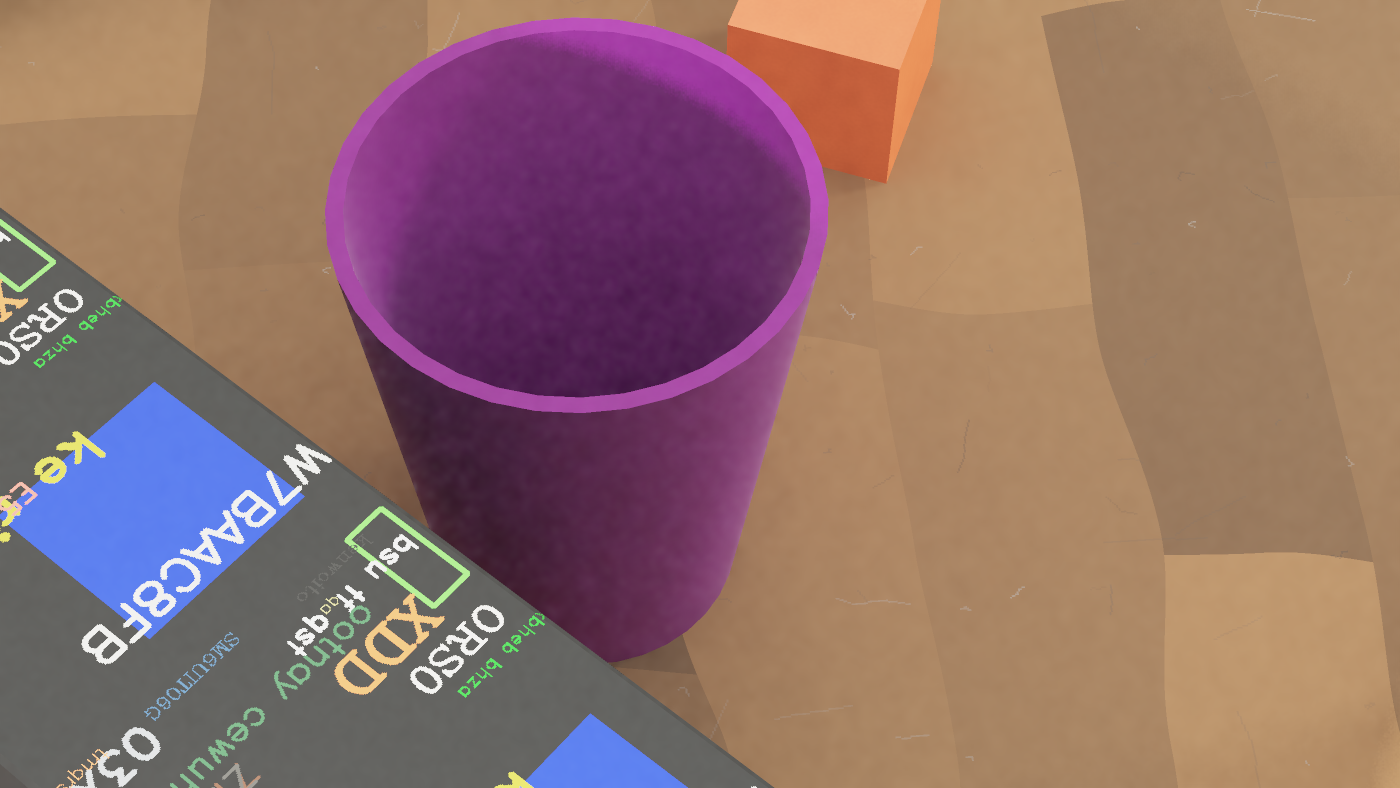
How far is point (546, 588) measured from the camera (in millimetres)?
488

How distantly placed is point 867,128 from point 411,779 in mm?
294

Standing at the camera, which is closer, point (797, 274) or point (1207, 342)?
point (797, 274)

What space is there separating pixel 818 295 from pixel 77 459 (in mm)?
261

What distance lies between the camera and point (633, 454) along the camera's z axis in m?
0.44

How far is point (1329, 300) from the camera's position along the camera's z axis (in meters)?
0.57

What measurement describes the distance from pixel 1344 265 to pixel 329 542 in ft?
1.03

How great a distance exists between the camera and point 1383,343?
565 millimetres

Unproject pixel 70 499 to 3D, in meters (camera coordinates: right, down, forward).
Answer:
(-0.077, 0.013, 0.328)

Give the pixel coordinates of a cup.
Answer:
(582,282)

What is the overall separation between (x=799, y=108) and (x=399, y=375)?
16.6 centimetres

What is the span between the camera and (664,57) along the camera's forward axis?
1.546 ft

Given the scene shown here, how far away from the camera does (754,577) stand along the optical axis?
530mm

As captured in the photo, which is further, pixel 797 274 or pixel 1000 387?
pixel 1000 387

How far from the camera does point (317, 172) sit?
23.10 inches

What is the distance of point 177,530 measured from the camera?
0.33 m

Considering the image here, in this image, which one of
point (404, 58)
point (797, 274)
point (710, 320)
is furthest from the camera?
point (404, 58)

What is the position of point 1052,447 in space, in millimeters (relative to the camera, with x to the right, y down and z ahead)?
(72, 11, 549)
